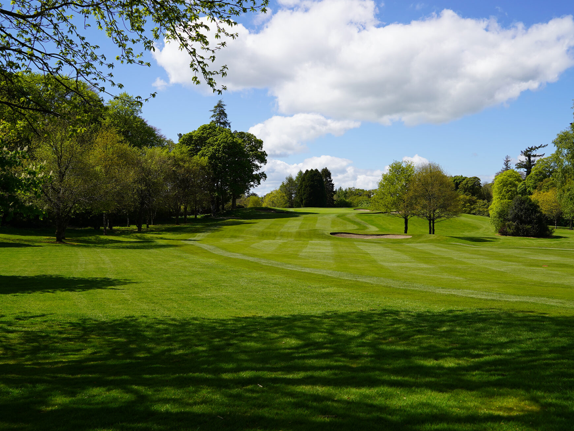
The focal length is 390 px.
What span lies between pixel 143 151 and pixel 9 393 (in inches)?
2121

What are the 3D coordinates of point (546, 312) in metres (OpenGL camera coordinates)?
(6.97, -2.62, -9.98)

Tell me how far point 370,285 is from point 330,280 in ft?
6.86

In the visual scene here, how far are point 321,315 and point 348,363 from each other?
3.76 metres

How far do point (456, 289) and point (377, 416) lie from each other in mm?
11222

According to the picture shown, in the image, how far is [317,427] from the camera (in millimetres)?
4530

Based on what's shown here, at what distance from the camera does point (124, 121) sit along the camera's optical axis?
13.8m

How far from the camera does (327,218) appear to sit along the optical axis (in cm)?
6803

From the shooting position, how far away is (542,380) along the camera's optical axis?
18.1ft

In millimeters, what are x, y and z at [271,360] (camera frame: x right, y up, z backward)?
(-225, -2491, -6980)

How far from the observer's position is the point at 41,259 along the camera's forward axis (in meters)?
23.9

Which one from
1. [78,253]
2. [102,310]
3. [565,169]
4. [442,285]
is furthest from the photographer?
[565,169]

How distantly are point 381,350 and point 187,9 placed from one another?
830cm

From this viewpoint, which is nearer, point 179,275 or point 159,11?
point 159,11

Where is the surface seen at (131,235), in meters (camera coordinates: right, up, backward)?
(-16.67, -2.05, -45.31)

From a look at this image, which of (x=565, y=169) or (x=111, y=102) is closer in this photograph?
(x=111, y=102)

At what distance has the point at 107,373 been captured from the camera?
667cm

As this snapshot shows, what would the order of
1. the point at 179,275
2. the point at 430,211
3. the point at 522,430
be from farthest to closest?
the point at 430,211 → the point at 179,275 → the point at 522,430

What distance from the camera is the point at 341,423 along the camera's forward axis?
461 cm

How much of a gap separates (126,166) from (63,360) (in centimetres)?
4067

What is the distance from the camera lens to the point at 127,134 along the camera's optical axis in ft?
207

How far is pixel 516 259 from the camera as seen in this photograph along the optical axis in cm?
2430

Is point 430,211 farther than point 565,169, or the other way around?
point 430,211
